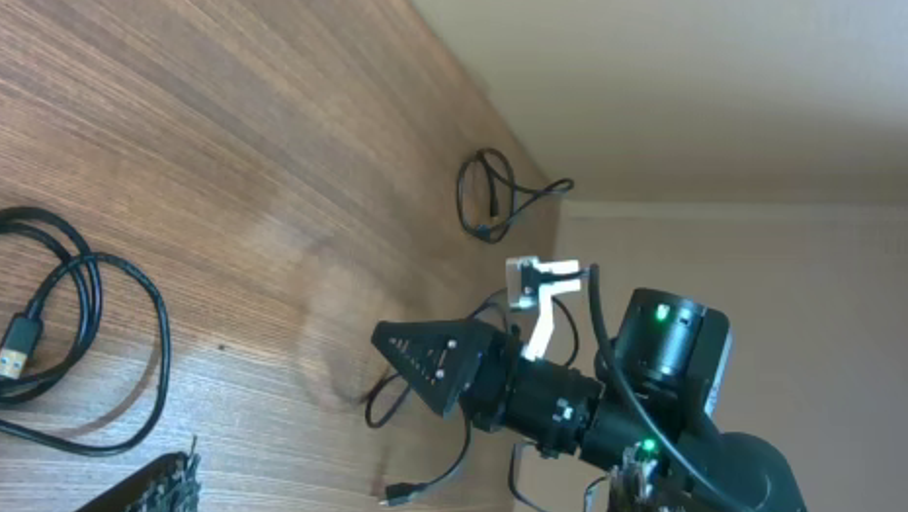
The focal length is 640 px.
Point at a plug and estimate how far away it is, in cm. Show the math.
Position in the image: (24, 331)
Edge pixels: (3, 379), (29, 319)
Apparent size = √((29 - 3)² + (379 - 319)²) = 65 px
Actual size ≈ 3.1 cm
Distance = focal length × actual size / apparent size = 640 × 3.1 / 65 = 30.5 cm
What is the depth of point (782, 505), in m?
0.351
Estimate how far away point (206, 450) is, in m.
0.454
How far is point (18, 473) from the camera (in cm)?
34.2
